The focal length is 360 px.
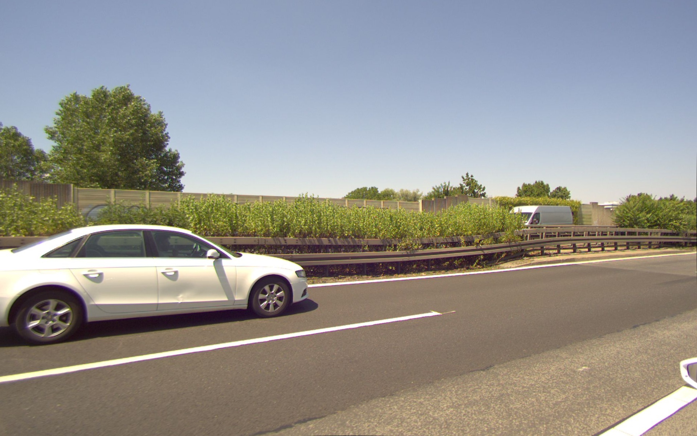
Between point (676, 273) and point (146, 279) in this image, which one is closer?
point (146, 279)

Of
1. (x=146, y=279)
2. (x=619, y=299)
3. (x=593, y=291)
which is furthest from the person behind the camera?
(x=593, y=291)

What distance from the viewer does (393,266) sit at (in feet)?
39.4

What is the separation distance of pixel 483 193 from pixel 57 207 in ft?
177

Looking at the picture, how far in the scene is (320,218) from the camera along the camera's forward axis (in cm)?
1039

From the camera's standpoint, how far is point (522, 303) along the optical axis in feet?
22.0

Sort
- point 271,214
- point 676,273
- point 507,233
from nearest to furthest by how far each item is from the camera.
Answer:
point 271,214 → point 676,273 → point 507,233

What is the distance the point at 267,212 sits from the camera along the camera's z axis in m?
9.67

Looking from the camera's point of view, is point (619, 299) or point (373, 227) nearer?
point (619, 299)

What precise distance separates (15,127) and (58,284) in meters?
40.8

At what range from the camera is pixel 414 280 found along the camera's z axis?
9.36 meters

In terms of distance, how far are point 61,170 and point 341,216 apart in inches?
1193

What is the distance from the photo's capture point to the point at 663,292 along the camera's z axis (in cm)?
794

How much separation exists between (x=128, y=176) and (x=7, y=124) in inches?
481

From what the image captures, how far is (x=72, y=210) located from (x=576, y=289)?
37.1ft

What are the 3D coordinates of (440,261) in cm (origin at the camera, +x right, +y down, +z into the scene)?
(333, 145, 1326)

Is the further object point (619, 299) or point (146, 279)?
point (619, 299)

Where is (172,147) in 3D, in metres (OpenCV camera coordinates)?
(-18.33, -7.17, 36.60)

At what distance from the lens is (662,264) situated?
1324 cm

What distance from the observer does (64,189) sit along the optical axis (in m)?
22.6

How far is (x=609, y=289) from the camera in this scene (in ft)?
27.5

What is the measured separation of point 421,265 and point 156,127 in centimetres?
3058

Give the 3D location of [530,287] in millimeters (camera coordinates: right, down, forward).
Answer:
(4254, 1522, 8473)
